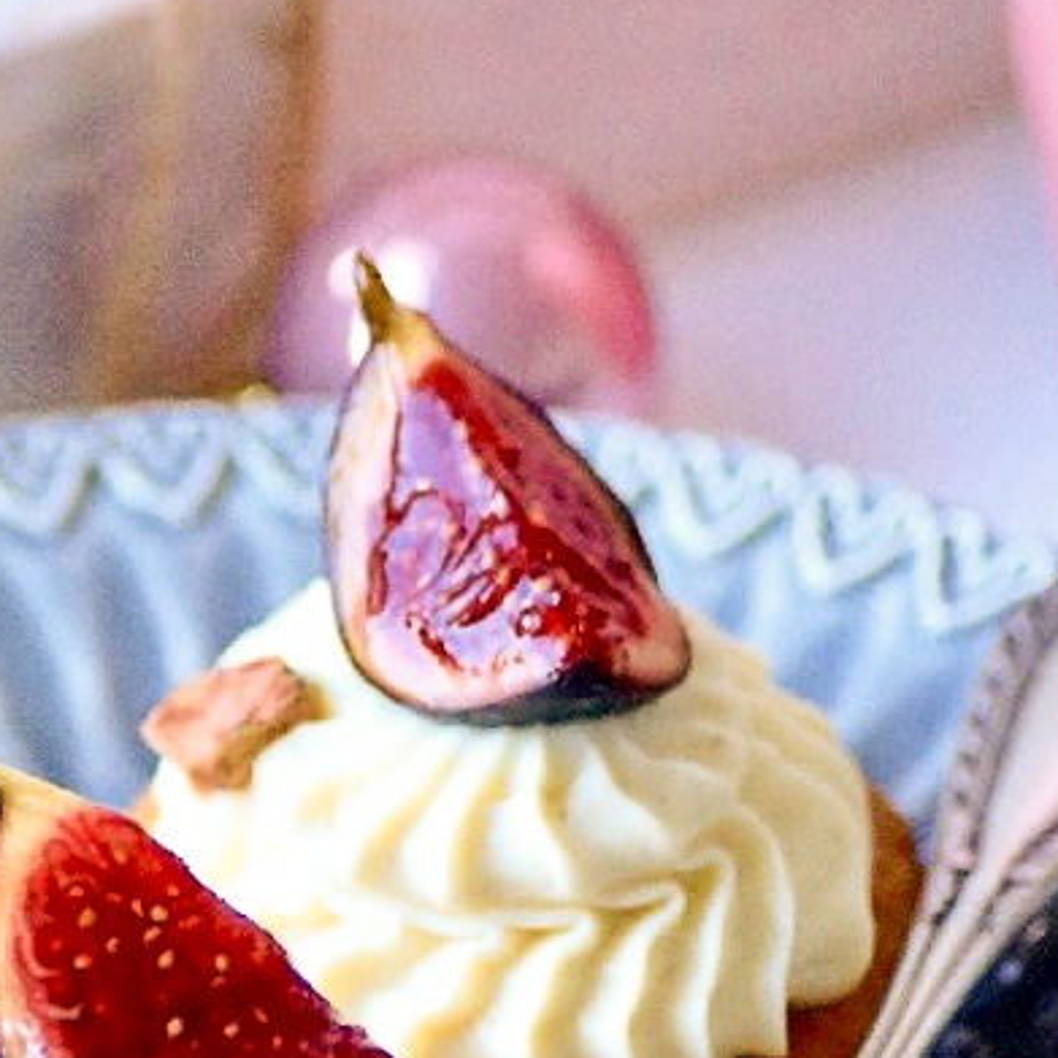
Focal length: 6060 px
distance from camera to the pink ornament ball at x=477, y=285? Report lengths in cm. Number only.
62.5
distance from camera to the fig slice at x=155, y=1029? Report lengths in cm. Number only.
49.3
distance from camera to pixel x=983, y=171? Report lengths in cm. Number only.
70.5
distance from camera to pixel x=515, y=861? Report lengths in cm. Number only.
54.1
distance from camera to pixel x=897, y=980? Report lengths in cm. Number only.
55.4
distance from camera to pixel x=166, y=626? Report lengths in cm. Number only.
60.1
